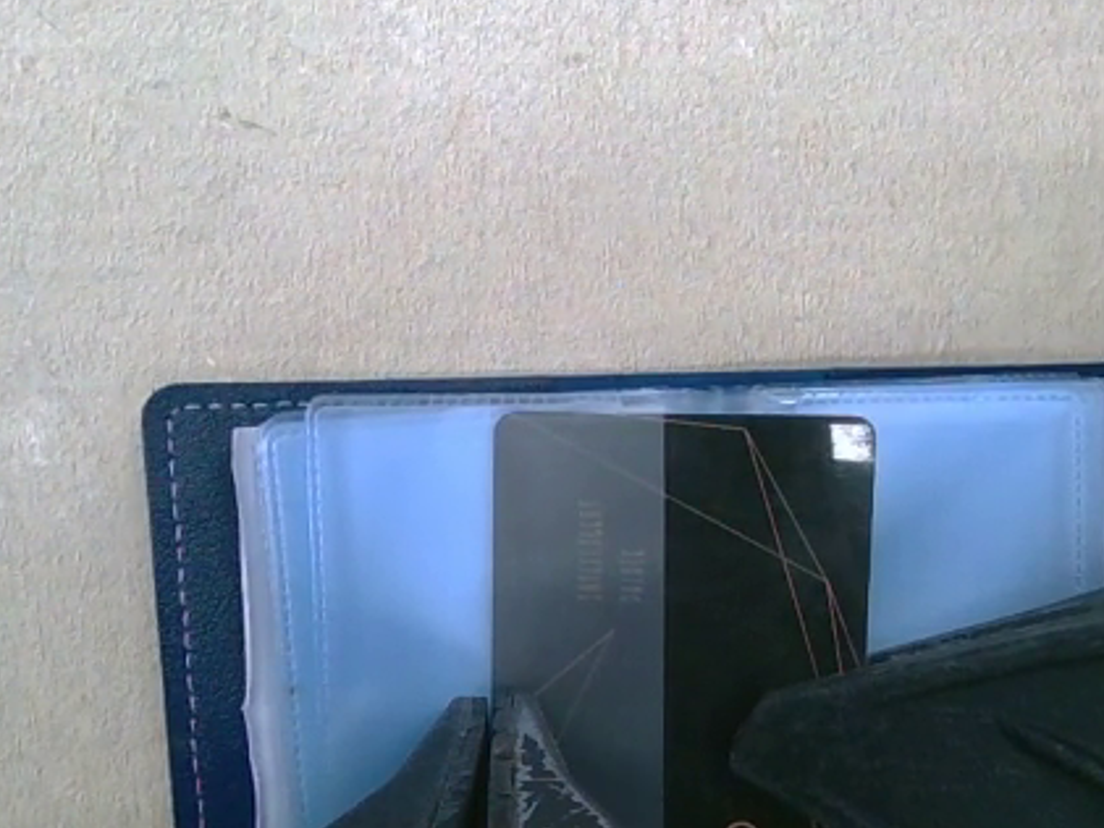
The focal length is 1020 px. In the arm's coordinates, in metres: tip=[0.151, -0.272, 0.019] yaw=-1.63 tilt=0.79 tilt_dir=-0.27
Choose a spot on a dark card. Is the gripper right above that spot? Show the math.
Dark card: pixel (680, 559)
Where the gripper would land: (478, 706)
Gap right in the picture ≈ 0.029 m
Gap up in the picture ≈ 0.024 m
Picture right, in the arm's axes = (cos(yaw), sin(yaw)) = (cos(-1.63), sin(-1.63)) = (-0.059, -0.998)
Picture up, in the arm's axes = (-sin(yaw), cos(yaw)) = (0.998, -0.059)
Move = gap right × picture right + gap up × picture up = 0.029 × (-0.059, -0.998) + 0.024 × (0.998, -0.059) = (0.022, -0.030) m
New position = tip + move = (0.151, -0.272) + (0.022, -0.030) = (0.173, -0.302) m
Distance to move = √(0.022² + (-0.030)²) = 0.037 m
Lined up (within 0.02 m)? 0.037 ≥ 0.02, so no
